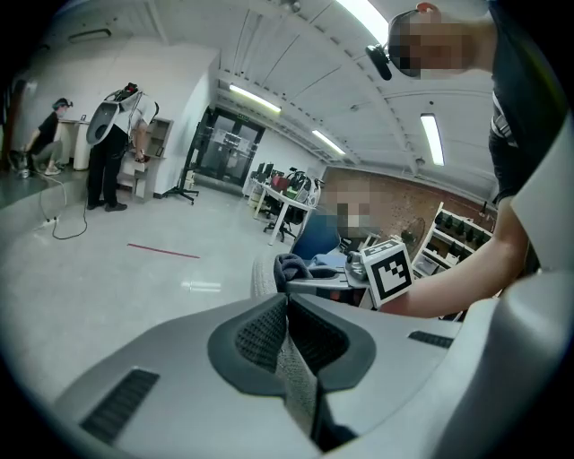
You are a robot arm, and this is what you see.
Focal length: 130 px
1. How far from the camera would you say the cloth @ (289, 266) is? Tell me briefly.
215 mm, roughly.
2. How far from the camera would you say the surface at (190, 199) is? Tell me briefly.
2260 mm, roughly.
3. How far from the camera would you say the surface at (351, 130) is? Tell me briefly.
2842 mm, roughly.
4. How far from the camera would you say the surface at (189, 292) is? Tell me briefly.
813 mm, roughly.
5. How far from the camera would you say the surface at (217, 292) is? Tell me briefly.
937 mm, roughly.
